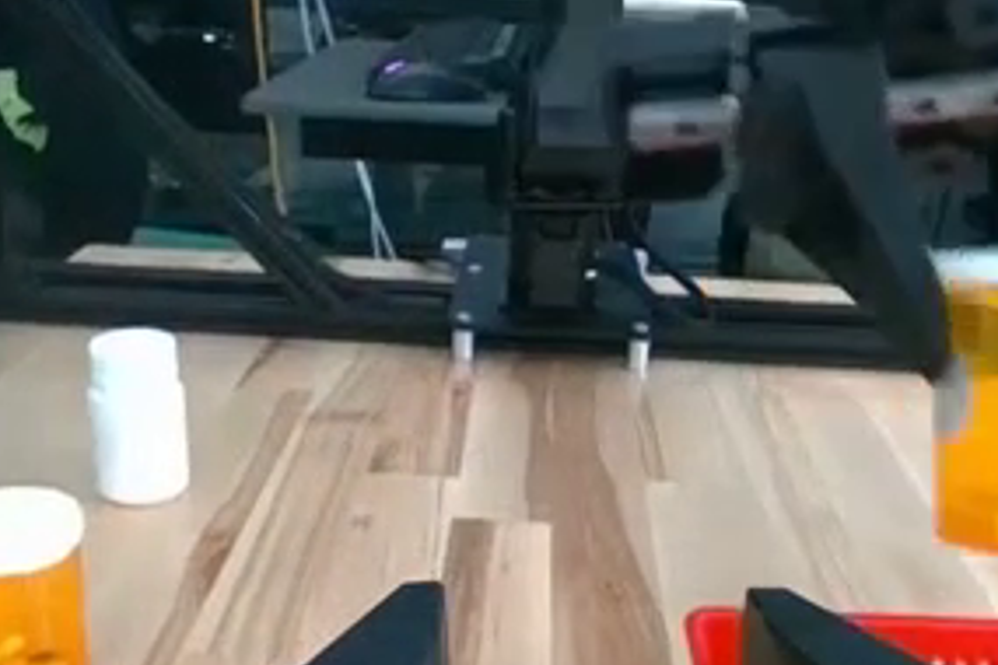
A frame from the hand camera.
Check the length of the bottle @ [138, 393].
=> Somewhere around 8 cm.
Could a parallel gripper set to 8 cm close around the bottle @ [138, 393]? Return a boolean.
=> True
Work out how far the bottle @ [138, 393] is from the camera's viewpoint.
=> 48 cm, roughly.
